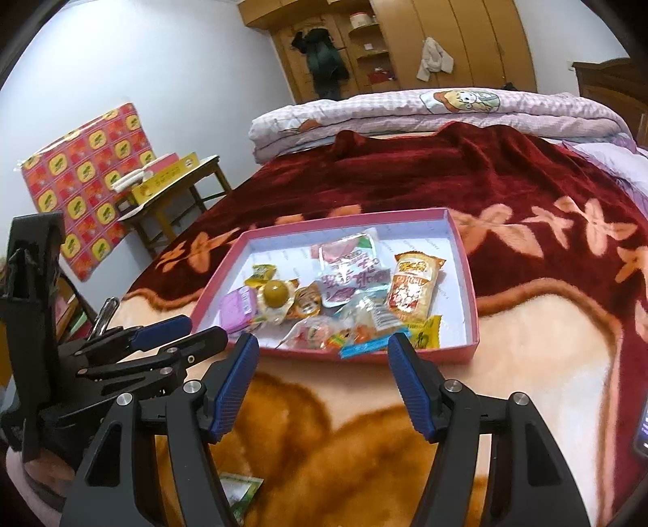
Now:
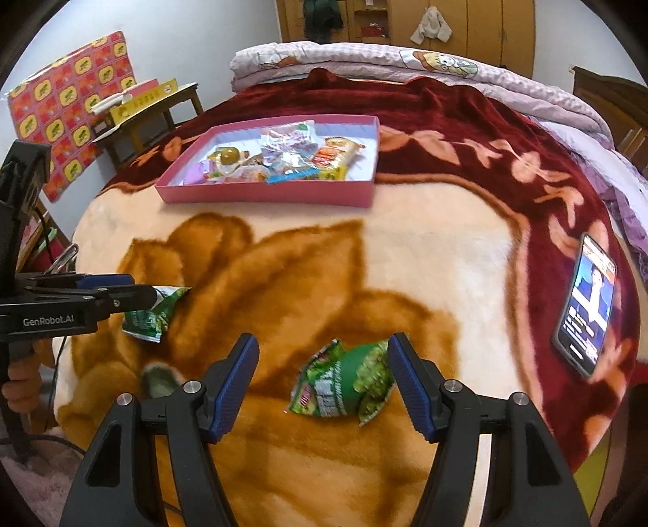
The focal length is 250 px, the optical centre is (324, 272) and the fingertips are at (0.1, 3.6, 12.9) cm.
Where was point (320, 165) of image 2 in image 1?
[402, 312]
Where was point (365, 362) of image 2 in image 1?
out of view
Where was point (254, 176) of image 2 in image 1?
[320, 341]
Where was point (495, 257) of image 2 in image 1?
[594, 388]
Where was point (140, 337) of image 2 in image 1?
out of view
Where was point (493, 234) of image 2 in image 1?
[593, 359]
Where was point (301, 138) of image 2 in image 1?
[367, 262]
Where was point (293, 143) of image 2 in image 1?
[358, 272]
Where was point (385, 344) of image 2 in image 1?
out of view
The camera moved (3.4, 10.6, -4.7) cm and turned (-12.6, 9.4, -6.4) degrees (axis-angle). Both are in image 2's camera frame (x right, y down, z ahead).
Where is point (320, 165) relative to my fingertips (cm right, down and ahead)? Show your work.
Match in image 1: (402, 312)
Lens distortion: too large to triangulate
Estimated depth: about 24.8 cm
Right of the camera: about -0.5 cm
Down from the camera: about -11.3 cm
From the fingertips = (right, down, depth) - fingertips = (-0.5, -11.3, 24.8) - (0.1, 3.6, 12.9) = (-0.6, -14.9, 11.9) cm
Between the fingers? no
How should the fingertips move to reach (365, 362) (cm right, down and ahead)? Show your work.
Match in image 1: out of view, so can't triangulate
Estimated depth: about 12.4 cm
Right of the camera: about 2.1 cm
Down from the camera: about 4.7 cm
From the fingertips = (right, down, depth) - fingertips = (2.1, 4.7, 12.4) - (0.1, 3.6, 12.9) = (2.0, 1.1, -0.5) cm
Between the fingers? maybe
